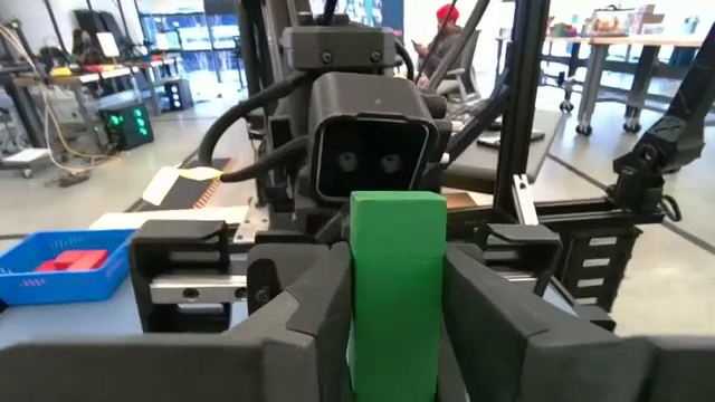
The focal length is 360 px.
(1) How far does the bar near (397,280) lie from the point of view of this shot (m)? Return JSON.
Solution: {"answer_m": 0.098}
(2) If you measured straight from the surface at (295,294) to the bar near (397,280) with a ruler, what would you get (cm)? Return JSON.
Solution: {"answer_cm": 3.3}
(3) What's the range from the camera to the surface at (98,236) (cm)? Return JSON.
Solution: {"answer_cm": 53.3}
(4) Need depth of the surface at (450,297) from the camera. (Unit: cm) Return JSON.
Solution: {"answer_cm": 9.2}
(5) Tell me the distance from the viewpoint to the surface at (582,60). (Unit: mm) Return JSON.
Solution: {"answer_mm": 3752}
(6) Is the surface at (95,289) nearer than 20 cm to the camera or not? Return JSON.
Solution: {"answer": false}
